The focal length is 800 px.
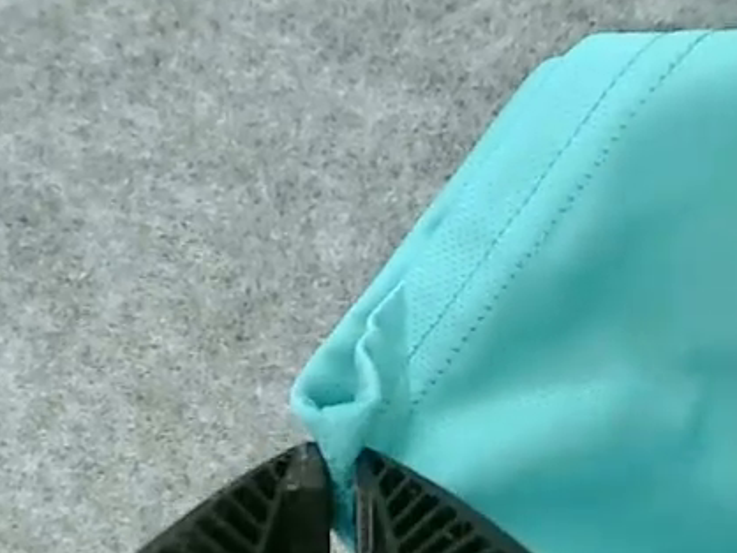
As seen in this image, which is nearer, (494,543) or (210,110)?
(494,543)

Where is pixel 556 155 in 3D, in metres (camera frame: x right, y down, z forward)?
(0.031, -0.020, 0.132)

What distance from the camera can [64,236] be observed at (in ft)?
0.56

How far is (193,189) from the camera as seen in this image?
0.17m

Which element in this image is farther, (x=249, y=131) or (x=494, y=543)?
(x=249, y=131)

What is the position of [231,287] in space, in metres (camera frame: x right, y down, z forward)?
(-0.029, 0.002, 0.169)

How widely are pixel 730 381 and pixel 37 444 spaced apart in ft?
0.47

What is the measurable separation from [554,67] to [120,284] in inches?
3.88

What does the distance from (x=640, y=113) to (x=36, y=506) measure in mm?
154

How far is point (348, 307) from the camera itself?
0.545 ft

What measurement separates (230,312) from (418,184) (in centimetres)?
4.8

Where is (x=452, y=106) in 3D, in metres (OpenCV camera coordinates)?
(0.016, -0.033, 0.156)

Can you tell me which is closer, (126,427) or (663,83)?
(663,83)

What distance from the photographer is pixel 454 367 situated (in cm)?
13.7

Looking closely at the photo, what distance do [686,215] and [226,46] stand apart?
0.301 ft

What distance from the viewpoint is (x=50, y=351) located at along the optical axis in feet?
0.58

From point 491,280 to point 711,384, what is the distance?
41 mm

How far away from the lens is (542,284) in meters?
0.13

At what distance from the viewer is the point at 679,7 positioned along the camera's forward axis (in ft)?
0.49

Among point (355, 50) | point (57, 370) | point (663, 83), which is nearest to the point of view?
point (663, 83)

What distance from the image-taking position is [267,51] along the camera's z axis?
159 mm

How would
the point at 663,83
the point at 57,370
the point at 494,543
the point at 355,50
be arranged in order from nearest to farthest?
1. the point at 494,543
2. the point at 663,83
3. the point at 355,50
4. the point at 57,370

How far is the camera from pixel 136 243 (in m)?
0.17
